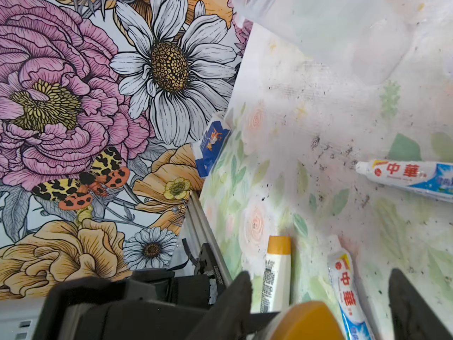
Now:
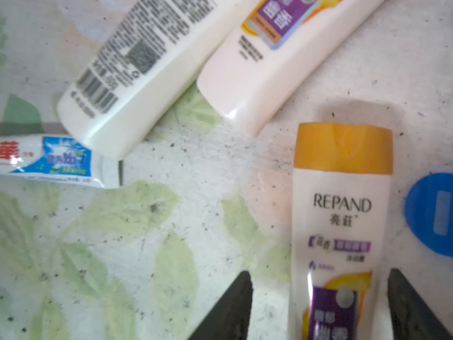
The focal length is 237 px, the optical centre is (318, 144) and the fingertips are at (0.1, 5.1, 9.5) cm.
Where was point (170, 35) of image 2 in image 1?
out of view
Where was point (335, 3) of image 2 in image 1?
out of view
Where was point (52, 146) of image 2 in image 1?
[443, 171]
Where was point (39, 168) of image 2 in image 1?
[428, 186]
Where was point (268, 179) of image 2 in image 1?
out of view
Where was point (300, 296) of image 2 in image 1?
out of view
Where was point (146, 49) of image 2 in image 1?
out of view
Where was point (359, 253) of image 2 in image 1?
out of view
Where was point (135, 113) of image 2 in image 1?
out of view
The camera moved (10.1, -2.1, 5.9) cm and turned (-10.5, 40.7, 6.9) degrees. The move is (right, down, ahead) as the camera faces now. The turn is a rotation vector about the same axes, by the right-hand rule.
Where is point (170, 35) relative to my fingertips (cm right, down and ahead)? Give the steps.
In image 1: out of view, so can't triangulate
Depth ≈ 10.6 cm
Right of the camera ≈ -6.6 cm
Down from the camera ≈ -4.6 cm
Offset = (right, down, depth) - fingertips = (-6.6, -4.6, 10.6) - (0.1, 5.1, 9.5) = (-6.7, -9.7, 1.1) cm
If I closed now, would that point be between the fingertips? no
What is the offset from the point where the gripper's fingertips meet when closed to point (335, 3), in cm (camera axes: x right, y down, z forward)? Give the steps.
In image 1: out of view, so can't triangulate
Depth ≈ 9.6 cm
Right of the camera ≈ 0.7 cm
Down from the camera ≈ -5.4 cm
Offset = (right, down, depth) - fingertips = (0.7, -5.4, 9.6) - (0.1, 5.1, 9.5) = (0.6, -10.5, 0.1) cm
If I closed now, would that point be between the fingertips? no
